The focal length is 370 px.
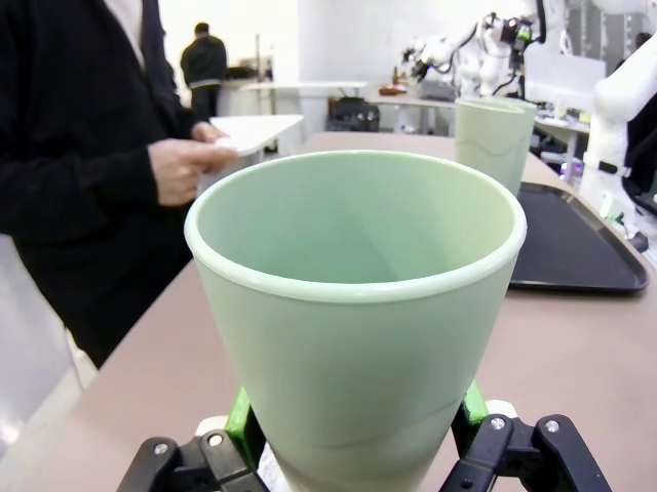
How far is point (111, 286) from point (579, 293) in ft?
1.949

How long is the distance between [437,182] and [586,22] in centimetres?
556.4

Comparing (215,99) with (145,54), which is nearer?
(145,54)

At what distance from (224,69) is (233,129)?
3129 millimetres

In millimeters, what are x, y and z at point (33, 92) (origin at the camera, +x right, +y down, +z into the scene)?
(-373, -202, 336)

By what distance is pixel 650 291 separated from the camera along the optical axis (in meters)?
0.323

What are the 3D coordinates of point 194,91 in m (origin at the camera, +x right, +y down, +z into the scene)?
(-1.460, -1.761, 3.684)

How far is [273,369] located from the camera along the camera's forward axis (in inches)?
2.79

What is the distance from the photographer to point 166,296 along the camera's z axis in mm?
342

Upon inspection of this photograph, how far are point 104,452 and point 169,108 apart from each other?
0.520 metres

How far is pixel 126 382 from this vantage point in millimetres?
243

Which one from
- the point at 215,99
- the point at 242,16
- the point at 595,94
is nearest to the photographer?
the point at 595,94

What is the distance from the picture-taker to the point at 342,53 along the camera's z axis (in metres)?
4.631

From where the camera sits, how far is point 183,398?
0.235 m

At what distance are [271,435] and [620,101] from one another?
0.951 meters

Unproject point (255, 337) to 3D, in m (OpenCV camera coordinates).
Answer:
(-0.013, 0.016, 0.068)

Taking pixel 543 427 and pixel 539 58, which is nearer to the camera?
pixel 543 427

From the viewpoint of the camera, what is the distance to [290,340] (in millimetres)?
63

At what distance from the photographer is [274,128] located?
1.152 metres

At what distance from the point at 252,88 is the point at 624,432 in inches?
142.90

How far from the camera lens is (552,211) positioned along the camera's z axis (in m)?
0.526

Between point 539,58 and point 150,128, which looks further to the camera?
point 539,58

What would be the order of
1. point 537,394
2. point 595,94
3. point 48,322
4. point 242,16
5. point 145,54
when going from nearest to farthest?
point 537,394, point 145,54, point 595,94, point 48,322, point 242,16
